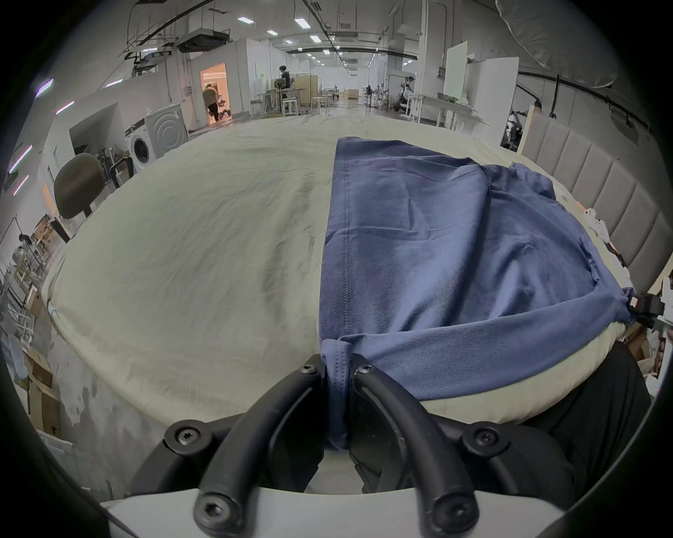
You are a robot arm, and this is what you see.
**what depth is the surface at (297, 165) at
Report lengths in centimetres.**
Approx. 27.5 cm

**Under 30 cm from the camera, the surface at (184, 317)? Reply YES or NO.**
YES

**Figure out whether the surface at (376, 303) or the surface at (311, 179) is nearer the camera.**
The surface at (376, 303)

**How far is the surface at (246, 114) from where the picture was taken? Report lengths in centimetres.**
Approx. 463.9 cm

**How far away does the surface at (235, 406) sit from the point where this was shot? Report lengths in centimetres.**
Approx. 8.2 cm

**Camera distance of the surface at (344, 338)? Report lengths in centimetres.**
Approx. 10.8 cm

